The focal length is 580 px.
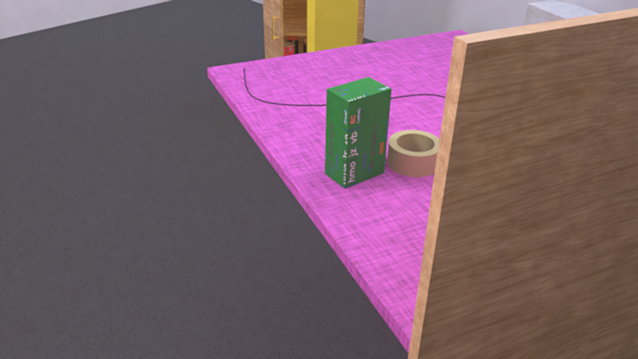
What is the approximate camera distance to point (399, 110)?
54.62 inches

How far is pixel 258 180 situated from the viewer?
2.680 meters

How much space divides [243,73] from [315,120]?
0.326 m

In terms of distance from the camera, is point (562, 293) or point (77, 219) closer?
point (562, 293)

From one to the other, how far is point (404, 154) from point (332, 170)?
14.1 centimetres

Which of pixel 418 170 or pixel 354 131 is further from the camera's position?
pixel 418 170

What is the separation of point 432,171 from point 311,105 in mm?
386

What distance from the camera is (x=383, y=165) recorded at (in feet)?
3.736

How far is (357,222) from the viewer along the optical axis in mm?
1017

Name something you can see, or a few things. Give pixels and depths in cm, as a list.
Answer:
- box (357, 131): 105.0 cm

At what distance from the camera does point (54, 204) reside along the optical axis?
2.504 metres

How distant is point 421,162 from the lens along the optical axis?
3.686ft

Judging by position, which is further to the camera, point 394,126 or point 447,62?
point 447,62

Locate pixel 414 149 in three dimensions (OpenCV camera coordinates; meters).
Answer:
(0.198, -0.062, 1.213)

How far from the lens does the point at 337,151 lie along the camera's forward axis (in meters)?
1.082

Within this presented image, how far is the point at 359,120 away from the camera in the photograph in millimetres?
1040

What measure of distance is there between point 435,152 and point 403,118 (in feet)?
0.802

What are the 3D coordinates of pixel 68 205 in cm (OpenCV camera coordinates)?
(-107.8, 11.2, 249.7)
